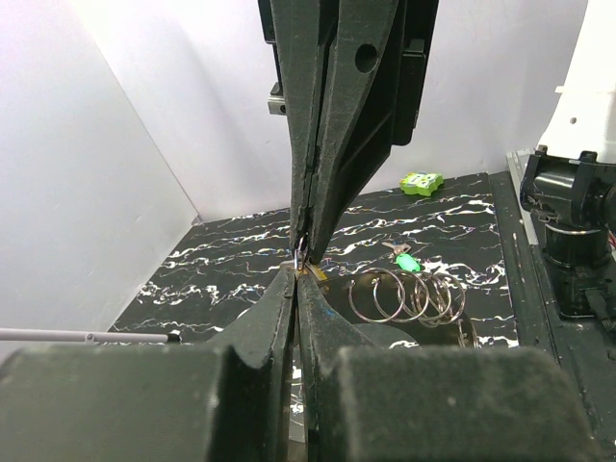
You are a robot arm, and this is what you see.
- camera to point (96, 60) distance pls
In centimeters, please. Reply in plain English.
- Along the camera's viewing axis, point (96, 60) is 77.9 cm out.
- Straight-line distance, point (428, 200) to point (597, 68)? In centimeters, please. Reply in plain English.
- Measured point to point, point (428, 200) and point (597, 68) are 34.8 cm apart.
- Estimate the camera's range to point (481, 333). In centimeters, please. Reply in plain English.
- The camera depth at point (481, 333) is 43.4 cm.
